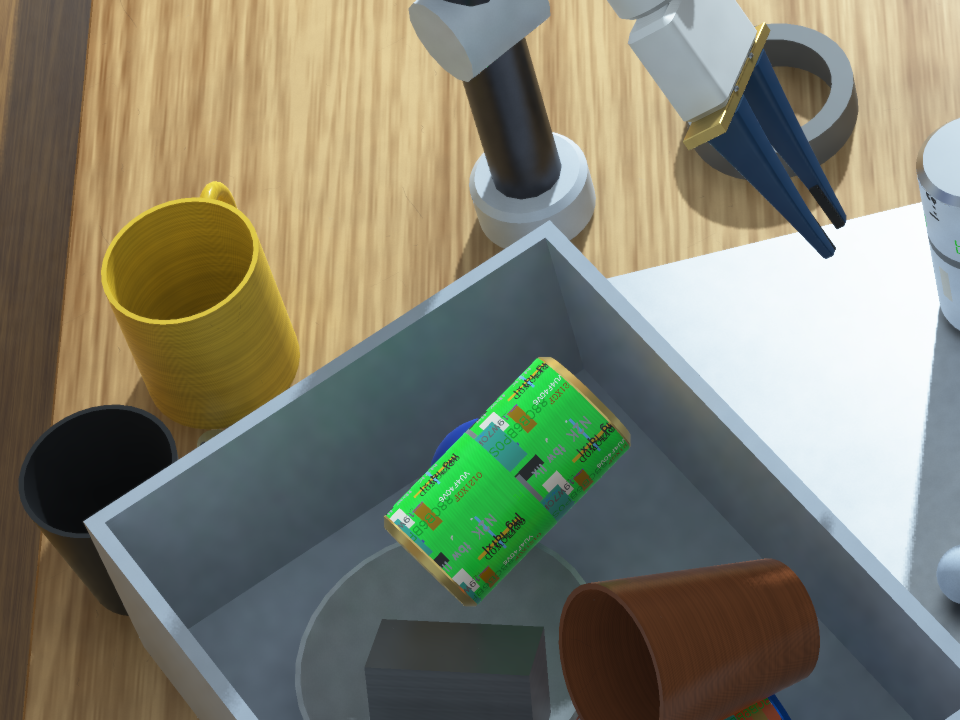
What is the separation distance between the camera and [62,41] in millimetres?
2814

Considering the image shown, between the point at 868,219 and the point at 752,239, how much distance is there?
6.7cm

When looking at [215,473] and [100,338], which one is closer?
[215,473]

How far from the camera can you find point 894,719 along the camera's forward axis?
1.996m

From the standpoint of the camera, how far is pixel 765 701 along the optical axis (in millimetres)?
1934

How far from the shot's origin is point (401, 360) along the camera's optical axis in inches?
82.03

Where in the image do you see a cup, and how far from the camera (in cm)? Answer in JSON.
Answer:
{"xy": [687, 642], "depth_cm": 185.1}

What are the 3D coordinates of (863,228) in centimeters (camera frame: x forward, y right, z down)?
(220.3, 21.8, -7.5)

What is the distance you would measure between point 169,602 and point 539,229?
0.284 metres

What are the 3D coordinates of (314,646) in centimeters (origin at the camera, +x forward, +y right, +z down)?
(205.6, -8.8, 15.2)

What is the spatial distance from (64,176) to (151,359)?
2.056 feet

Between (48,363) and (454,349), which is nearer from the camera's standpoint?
(454,349)

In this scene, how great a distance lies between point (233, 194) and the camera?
2.320 meters

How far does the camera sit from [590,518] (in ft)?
6.933

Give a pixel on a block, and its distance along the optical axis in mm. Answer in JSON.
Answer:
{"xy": [457, 672], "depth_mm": 1951}

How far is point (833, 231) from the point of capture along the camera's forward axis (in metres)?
2.206

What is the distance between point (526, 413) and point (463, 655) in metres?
0.127

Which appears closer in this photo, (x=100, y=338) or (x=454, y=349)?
(x=454, y=349)

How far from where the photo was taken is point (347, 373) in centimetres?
206.5
